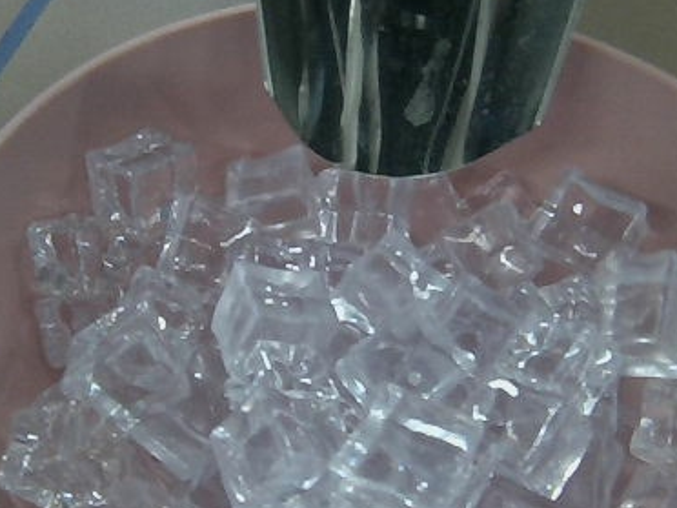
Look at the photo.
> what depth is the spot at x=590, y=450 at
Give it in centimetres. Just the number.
20
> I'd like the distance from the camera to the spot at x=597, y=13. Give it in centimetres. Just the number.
44
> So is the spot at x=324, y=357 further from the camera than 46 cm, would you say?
No
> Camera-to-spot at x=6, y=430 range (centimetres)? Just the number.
17
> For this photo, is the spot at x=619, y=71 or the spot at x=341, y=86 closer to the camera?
spot at x=341, y=86
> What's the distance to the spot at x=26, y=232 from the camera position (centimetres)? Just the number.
20
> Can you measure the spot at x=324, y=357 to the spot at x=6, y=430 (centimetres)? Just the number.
7
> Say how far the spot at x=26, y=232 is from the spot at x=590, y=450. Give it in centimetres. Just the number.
14
